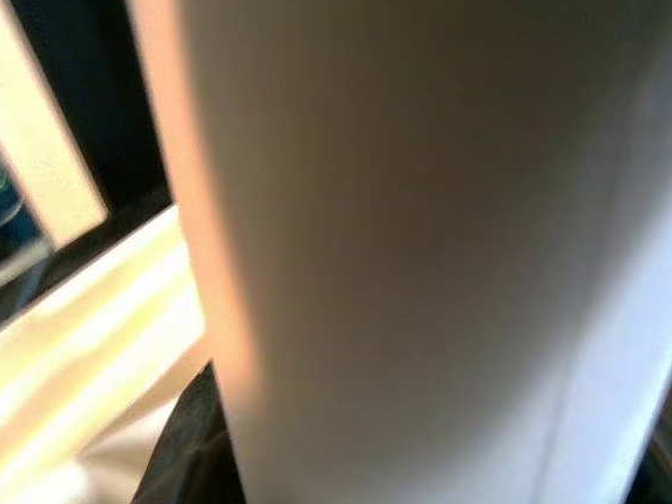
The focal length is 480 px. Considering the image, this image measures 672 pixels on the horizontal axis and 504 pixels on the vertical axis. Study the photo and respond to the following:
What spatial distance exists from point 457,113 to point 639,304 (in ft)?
0.100

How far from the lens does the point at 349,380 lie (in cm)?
5.3

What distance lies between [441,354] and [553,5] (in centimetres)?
3.4

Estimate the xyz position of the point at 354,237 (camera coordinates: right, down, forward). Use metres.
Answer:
(0.002, -0.001, 0.047)

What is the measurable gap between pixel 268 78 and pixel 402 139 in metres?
0.013

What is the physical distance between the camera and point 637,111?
0.135ft

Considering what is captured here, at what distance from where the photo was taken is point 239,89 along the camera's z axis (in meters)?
0.045

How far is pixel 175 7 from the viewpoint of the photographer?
0.144 feet

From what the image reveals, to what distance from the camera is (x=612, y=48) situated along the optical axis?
3.9 cm

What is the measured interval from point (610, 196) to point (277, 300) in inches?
1.38

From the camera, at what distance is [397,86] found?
0.132 feet

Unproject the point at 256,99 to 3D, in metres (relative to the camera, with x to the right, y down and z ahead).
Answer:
(-0.007, -0.014, 0.044)

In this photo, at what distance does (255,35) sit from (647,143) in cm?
3.7

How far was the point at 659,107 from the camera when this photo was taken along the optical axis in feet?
0.136

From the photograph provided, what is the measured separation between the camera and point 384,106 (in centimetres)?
4.1

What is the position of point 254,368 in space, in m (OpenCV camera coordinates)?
(-0.010, 0.014, 0.058)

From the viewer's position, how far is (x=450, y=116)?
4.1 cm
